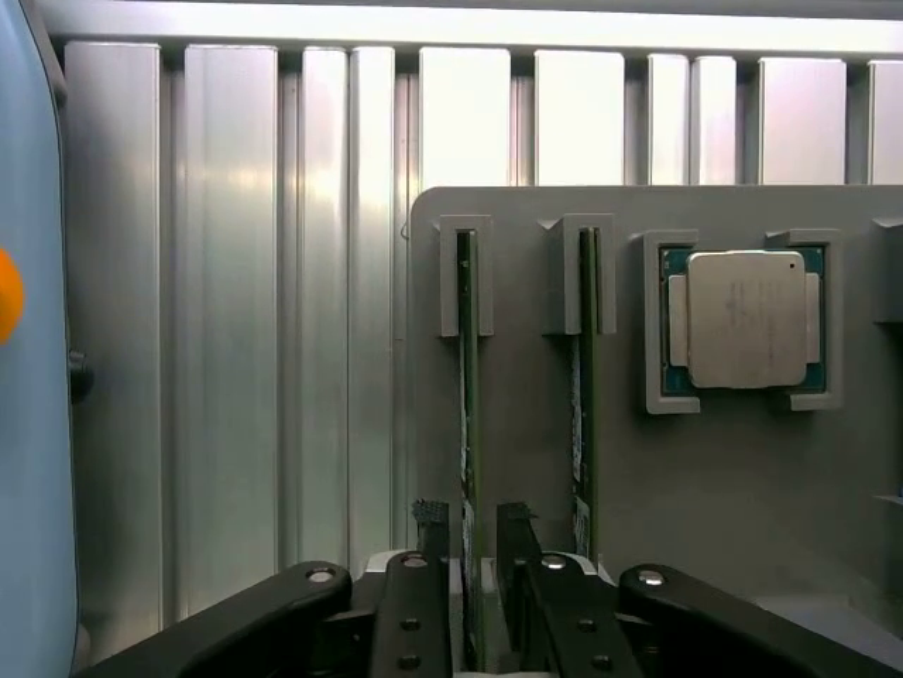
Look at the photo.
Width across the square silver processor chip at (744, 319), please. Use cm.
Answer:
Approximately 3.9 cm.
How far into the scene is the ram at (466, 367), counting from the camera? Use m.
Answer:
Approximately 0.167 m.
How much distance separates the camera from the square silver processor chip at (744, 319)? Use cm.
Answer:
Approximately 17.2 cm.
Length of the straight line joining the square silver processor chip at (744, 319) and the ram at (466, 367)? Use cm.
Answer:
Approximately 8.8 cm.
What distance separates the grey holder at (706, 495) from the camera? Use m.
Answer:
Approximately 0.187 m.
